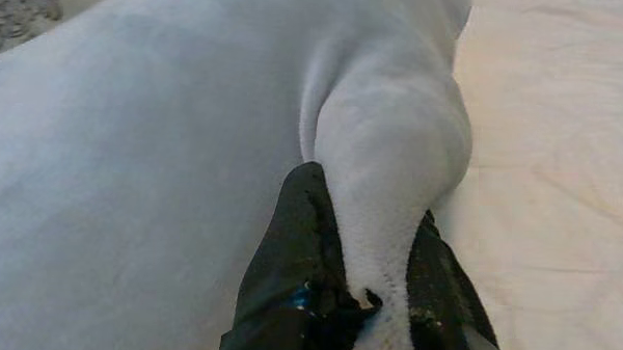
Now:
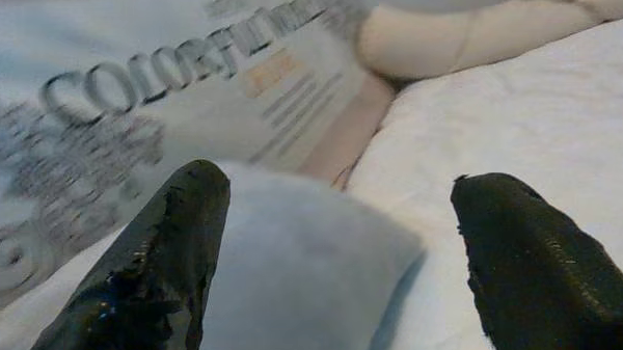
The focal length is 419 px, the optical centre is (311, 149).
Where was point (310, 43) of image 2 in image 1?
out of view
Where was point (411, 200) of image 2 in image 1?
hidden
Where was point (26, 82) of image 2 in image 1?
out of view
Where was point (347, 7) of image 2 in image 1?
out of view
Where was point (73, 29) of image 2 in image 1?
out of view
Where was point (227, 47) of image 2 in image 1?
out of view
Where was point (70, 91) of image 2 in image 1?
out of view
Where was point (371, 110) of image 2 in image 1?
out of view
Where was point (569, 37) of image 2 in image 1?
out of view
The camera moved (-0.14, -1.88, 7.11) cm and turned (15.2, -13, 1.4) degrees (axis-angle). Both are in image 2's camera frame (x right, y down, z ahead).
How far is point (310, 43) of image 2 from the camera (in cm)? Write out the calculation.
In image 1: out of view, so can't triangulate
Depth by eye: about 79.2 cm
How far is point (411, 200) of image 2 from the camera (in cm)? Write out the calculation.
In image 1: hidden, so can't triangulate
Depth by eye: about 53.8 cm
